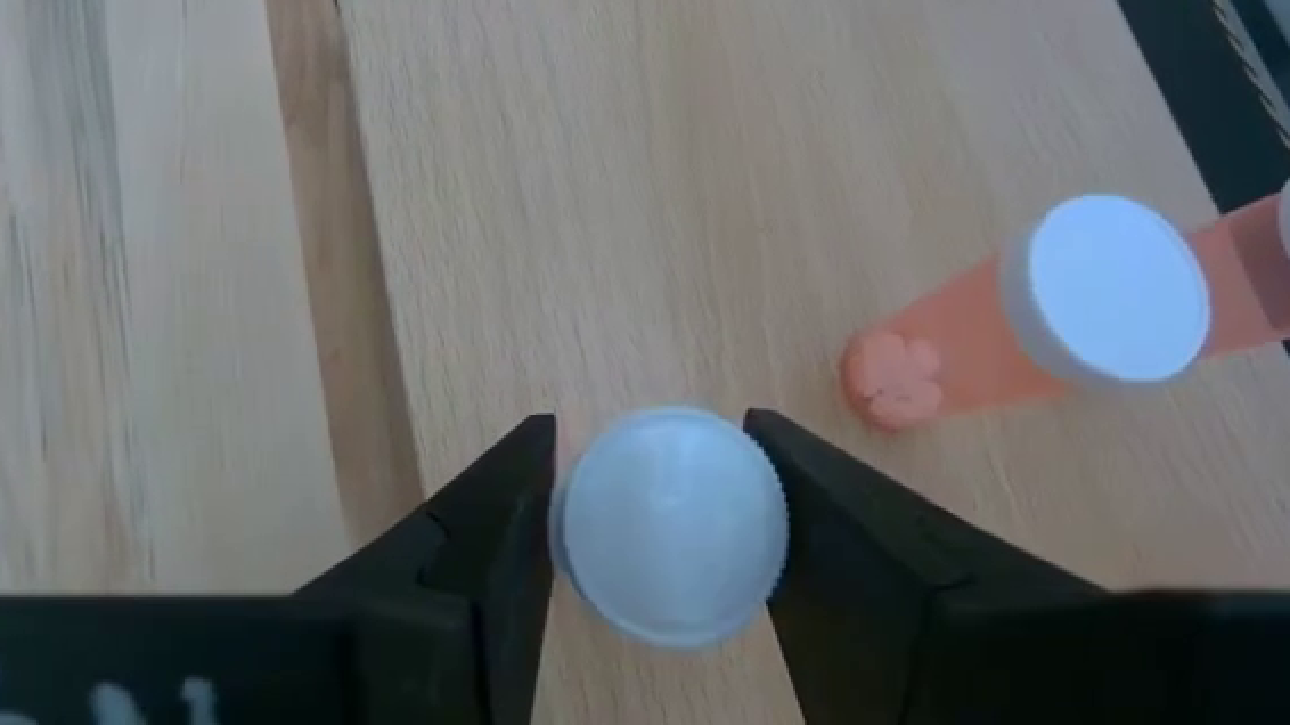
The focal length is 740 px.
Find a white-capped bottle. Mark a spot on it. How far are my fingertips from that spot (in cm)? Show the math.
Where the fingertips would meet: at (654, 445), depth ≈ 10.9 cm
White-capped bottle: at (668, 525), depth ≈ 7.9 cm
Ahead = object depth - fingertip depth = 7.9 - 10.9 = -3.0 cm
Right of the fingertips ≈ -0.1 cm
Down from the fingertips ≈ 0.3 cm
Straight-line distance = √(ahead² + right² + down²) = √((-3.0)² + (-0.1)² + 0.3²) = 3.0 cm
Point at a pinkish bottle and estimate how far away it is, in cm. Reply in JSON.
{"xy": [1029, 327], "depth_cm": 9.7}
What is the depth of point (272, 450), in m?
0.18
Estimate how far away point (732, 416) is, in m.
0.15
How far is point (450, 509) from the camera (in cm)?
7.4
